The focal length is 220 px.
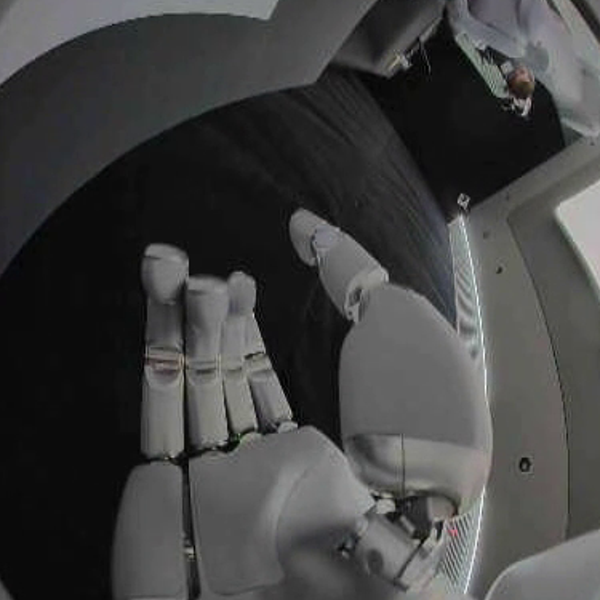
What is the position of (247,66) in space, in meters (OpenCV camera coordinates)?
(-0.095, -0.344, 0.303)

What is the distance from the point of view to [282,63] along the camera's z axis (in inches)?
15.01

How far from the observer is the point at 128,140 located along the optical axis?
0.203 meters

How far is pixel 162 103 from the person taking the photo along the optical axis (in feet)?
0.696

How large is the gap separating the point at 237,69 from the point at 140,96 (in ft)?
0.635

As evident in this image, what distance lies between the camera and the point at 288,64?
408mm

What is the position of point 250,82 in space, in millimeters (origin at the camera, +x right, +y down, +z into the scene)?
(-100, -359, 353)

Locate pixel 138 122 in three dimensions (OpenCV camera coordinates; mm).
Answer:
(-209, -186, 198)

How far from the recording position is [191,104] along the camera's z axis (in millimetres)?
267

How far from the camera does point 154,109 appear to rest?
0.680ft

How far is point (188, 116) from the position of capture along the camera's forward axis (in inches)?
11.13

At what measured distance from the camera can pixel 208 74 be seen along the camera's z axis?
0.245 m

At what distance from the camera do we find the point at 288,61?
0.396 m
